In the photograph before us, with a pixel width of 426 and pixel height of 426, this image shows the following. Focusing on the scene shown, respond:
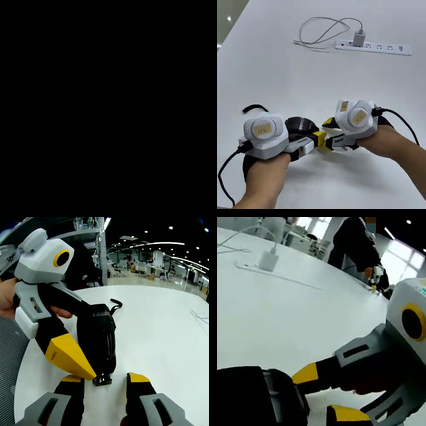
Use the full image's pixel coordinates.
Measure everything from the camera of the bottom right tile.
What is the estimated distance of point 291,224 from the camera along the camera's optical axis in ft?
8.065

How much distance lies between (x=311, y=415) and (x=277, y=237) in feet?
8.462

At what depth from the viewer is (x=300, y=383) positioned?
6.19 inches

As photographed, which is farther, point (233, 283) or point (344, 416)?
point (233, 283)

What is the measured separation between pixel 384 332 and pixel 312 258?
3.489 ft

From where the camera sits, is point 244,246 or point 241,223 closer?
point 244,246

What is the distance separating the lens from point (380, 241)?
573.0 centimetres

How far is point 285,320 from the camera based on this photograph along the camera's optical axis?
1.021ft

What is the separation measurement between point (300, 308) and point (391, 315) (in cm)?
27.3

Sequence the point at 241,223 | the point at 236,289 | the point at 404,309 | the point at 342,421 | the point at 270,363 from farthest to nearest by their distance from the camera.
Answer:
the point at 241,223, the point at 236,289, the point at 270,363, the point at 404,309, the point at 342,421

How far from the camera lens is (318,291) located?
1.837ft

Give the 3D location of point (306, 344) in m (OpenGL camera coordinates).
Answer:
(-0.024, -0.038, -0.290)

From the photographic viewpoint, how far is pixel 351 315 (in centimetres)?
55.4

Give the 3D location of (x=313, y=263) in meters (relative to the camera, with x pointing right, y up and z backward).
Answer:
(-0.027, 0.337, -0.986)

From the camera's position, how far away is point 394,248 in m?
5.331

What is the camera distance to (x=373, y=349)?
157 mm

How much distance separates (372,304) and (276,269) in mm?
592
